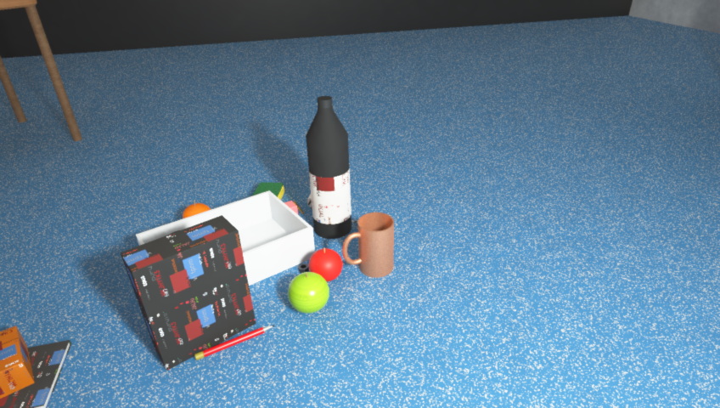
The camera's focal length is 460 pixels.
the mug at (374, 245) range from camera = 87.2 cm
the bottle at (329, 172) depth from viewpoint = 94.8 cm
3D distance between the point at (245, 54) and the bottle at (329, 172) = 201.1 cm
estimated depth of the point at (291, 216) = 99.7 cm
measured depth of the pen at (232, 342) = 76.2 cm
